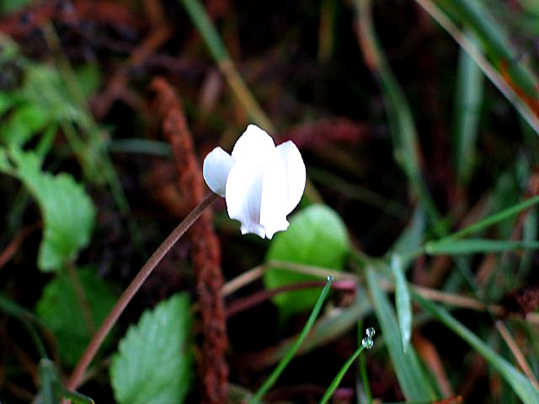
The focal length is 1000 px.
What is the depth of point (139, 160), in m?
0.36
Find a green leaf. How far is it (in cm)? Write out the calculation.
Location: (56, 210)
Opposite edges: (34, 153), (74, 258)
Apparent size = √((74 - 34)² + (258 - 153)²) = 112 px
True size ≈ 3.3 cm
Distance = focal length × true size / apparent size = 1000 × 3.3 / 112 = 29.5 cm
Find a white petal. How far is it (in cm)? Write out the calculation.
Location: (274, 196)
Opposite edges: (270, 237), (275, 150)
Apparent size = √((275 - 270)² + (237 - 150)²) = 87 px
True size ≈ 1.9 cm
Distance = focal length × true size / apparent size = 1000 × 1.9 / 87 = 21.8 cm
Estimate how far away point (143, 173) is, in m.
0.35
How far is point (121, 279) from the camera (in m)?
0.30
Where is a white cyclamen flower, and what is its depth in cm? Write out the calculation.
Location: (257, 181)
Opposite edges: (236, 141), (284, 229)
Apparent size = √((284 - 236)² + (229 - 141)²) = 100 px
True size ≈ 2.1 cm
Distance = focal length × true size / apparent size = 1000 × 2.1 / 100 = 21.0 cm
